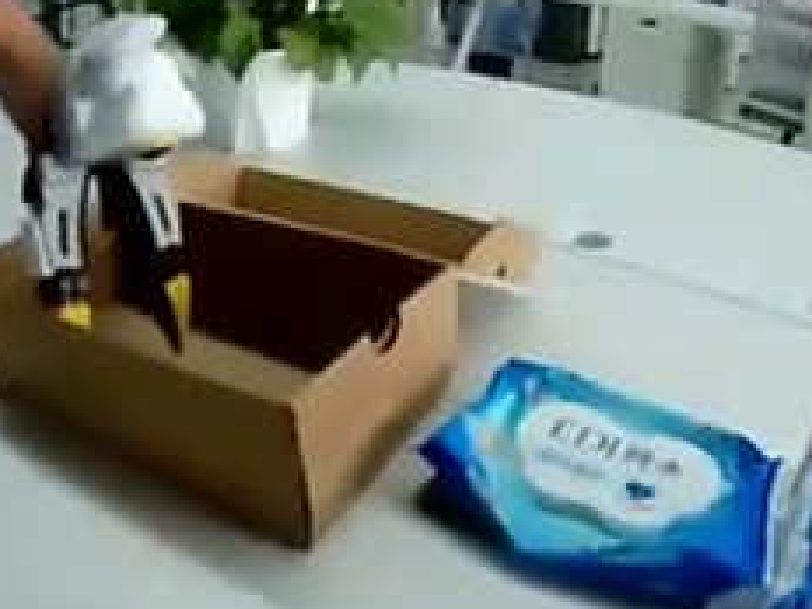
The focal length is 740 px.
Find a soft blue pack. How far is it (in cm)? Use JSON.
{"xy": [596, 488], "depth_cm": 35.5}
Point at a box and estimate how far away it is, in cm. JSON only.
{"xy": [341, 288], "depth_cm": 45.2}
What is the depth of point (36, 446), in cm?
39.7
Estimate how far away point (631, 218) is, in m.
0.727
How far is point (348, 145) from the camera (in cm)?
88.1
